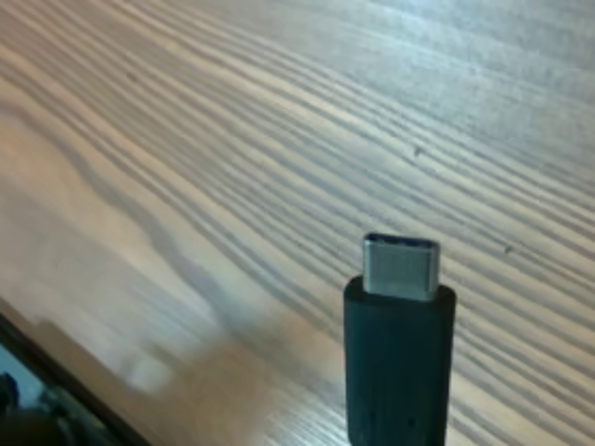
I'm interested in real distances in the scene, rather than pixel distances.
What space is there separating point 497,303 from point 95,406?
25.4 centimetres

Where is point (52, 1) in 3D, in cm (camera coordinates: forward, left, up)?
(48.8, 15.8, 14.6)

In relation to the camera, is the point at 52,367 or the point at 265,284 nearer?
the point at 265,284

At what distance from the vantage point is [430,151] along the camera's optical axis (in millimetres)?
318

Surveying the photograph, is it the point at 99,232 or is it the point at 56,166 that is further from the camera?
the point at 56,166

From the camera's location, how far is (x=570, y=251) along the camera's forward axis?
0.276 metres

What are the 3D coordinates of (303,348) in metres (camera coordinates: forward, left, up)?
(0.350, -0.004, -0.063)

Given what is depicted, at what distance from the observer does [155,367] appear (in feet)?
1.341

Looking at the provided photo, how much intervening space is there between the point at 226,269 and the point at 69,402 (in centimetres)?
12.1

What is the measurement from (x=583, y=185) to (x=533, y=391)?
8.9 centimetres

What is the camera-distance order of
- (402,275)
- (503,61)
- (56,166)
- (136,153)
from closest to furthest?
(402,275)
(503,61)
(136,153)
(56,166)

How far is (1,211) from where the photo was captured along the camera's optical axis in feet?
1.646

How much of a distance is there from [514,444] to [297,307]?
0.126 metres

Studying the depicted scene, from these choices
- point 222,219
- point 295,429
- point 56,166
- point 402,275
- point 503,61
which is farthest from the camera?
point 56,166

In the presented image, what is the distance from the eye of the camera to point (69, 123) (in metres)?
0.467

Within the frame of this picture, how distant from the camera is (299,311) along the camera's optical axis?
0.353 m

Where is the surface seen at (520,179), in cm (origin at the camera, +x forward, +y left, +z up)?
(29.1, -9.6, 1.9)

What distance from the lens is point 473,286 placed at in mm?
300

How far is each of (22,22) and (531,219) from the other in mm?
382

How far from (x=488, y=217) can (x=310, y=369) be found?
0.118 m

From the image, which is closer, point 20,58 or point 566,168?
point 566,168

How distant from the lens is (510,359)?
0.287 meters

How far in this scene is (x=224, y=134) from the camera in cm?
39.1
